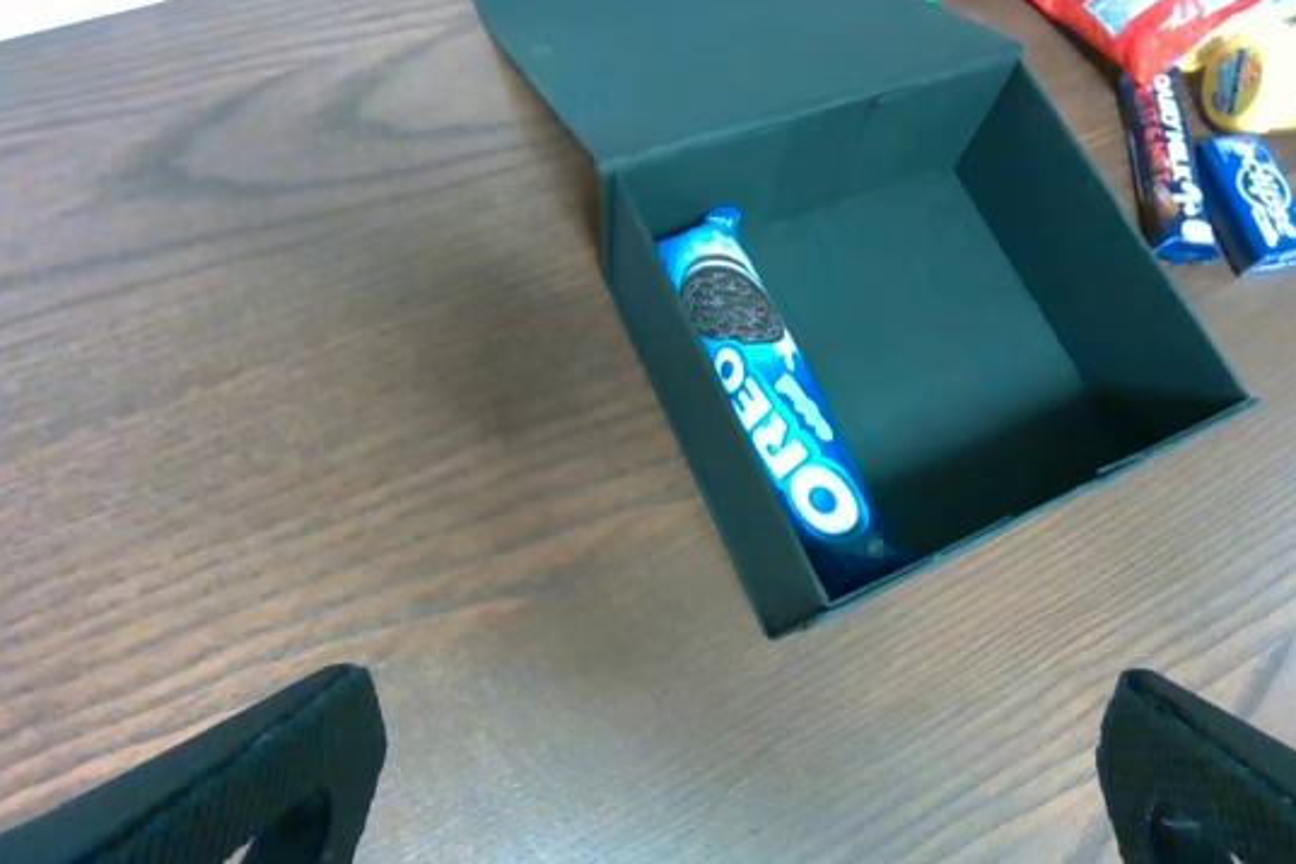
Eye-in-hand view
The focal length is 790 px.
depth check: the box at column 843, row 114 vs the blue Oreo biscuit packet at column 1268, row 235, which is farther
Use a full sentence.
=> Ranking the box at column 843, row 114 and the blue Oreo biscuit packet at column 1268, row 235 by depth, the farther comes out as the blue Oreo biscuit packet.
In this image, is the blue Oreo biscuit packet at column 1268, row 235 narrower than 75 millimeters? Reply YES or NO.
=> YES.
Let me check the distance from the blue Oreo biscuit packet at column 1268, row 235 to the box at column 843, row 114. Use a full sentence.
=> The 3D distance between the blue Oreo biscuit packet at column 1268, row 235 and the box at column 843, row 114 comes to 245 millimeters.
